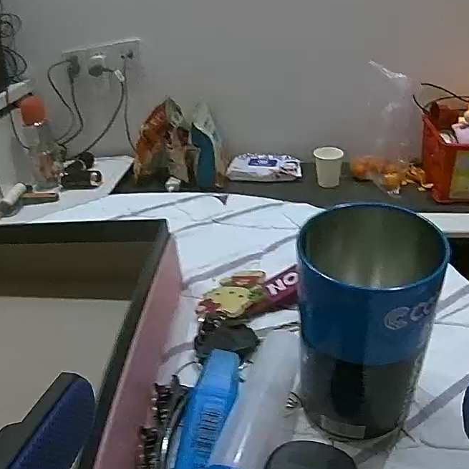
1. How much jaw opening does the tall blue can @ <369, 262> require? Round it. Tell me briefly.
Something like 6 centimetres.
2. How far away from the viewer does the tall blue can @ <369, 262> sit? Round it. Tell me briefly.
I'd say 21 centimetres.
